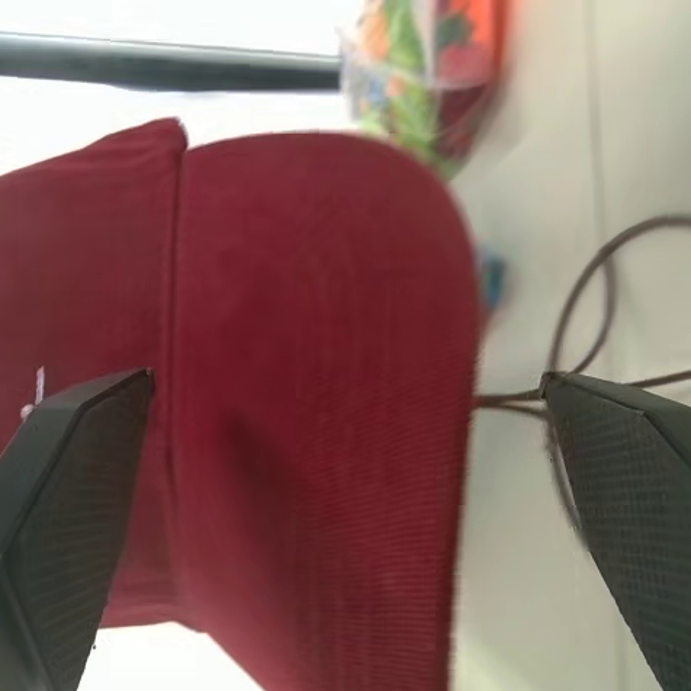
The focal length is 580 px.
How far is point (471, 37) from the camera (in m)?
0.380
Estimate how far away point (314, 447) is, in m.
0.100
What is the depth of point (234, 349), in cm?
12.0
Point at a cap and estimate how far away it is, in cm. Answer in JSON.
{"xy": [311, 388], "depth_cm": 10.3}
